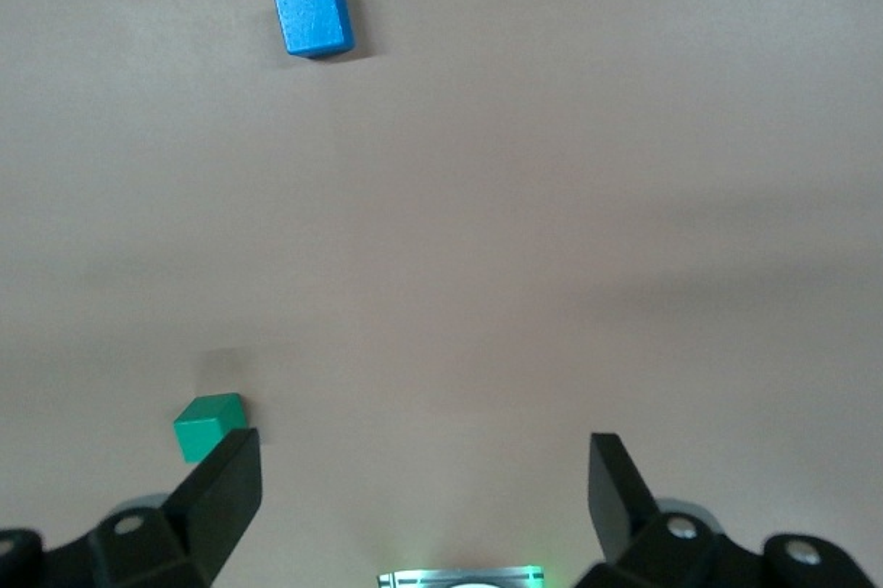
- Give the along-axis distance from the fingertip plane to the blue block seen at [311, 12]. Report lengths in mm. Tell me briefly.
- 322 millimeters or so.
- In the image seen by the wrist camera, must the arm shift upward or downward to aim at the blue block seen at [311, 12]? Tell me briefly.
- Up from the camera's view.
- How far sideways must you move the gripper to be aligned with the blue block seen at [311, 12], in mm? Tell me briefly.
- Best guess: 114 millimeters left.
